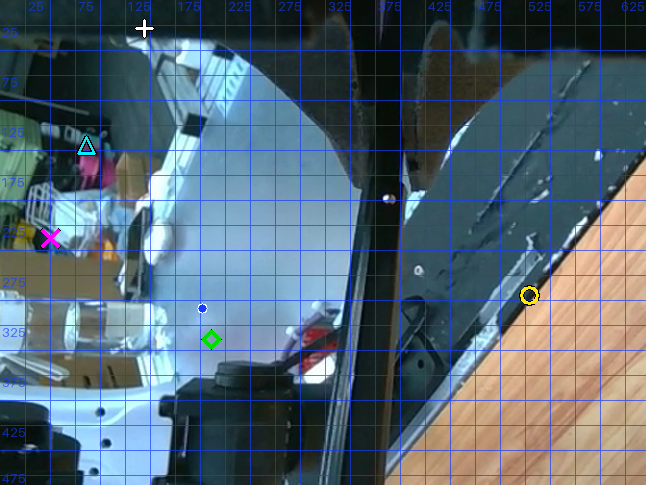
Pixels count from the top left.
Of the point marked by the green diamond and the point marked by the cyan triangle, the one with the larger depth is the point marked by the cyan triangle.
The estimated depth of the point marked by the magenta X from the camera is 371.2 centimetres.
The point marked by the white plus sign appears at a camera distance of 3.5 centimetres.
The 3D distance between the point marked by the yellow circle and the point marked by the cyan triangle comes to 378.4 centimetres.
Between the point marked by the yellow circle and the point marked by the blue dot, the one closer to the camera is the point marked by the yellow circle.
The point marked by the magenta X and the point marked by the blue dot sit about 329.1 centimetres from each other.
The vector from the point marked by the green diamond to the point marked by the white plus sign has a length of 69.1 centimetres.
